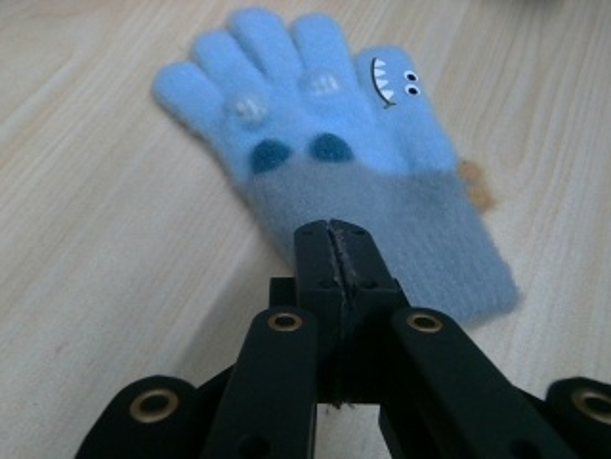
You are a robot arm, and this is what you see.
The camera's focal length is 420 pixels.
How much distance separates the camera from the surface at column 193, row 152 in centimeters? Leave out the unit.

13.7

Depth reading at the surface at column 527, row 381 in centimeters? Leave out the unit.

12.3

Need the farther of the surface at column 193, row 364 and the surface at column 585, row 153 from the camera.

surface at column 585, row 153

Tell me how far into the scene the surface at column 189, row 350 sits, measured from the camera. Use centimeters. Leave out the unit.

11.3

